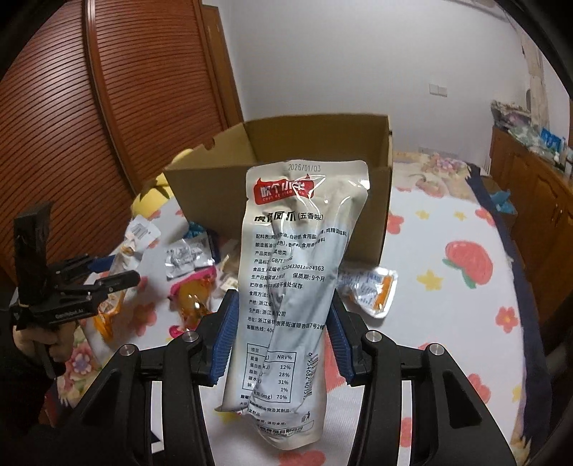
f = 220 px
- the spot at pixel (x=460, y=165) z-depth (mm): 927
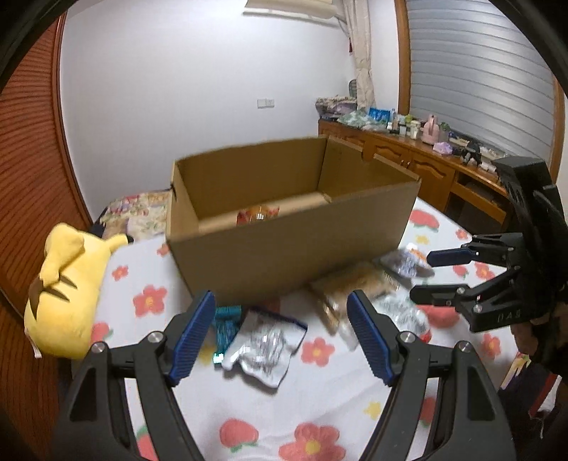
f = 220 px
- the spot at pixel (x=322, y=335) z-depth (mm): 214
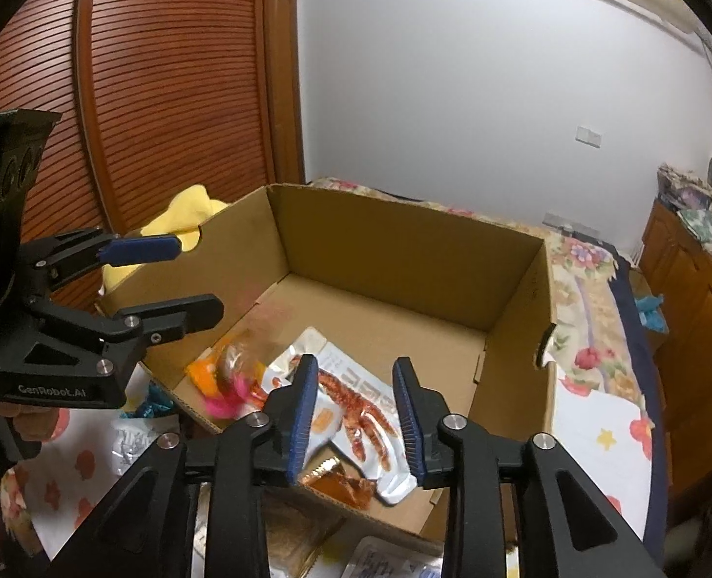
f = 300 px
- the spot at pixel (x=401, y=187) z-depth (mm): 1998
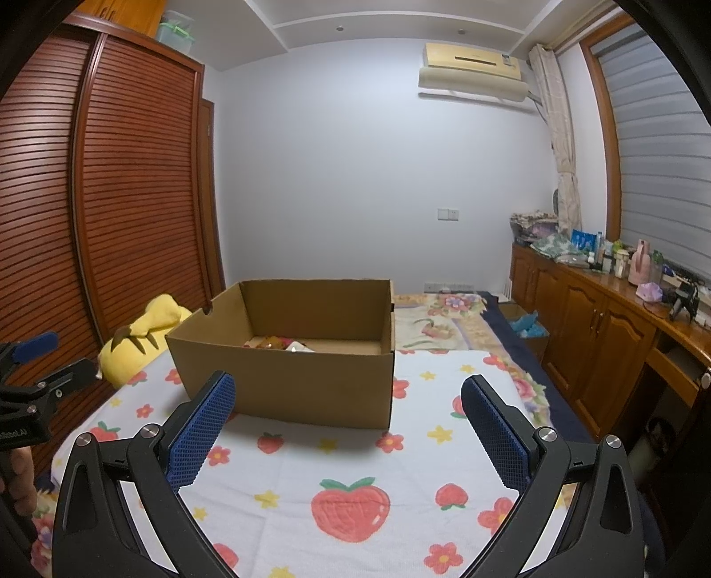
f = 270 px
- the spot at pixel (x=284, y=354) z-depth (mm): 282
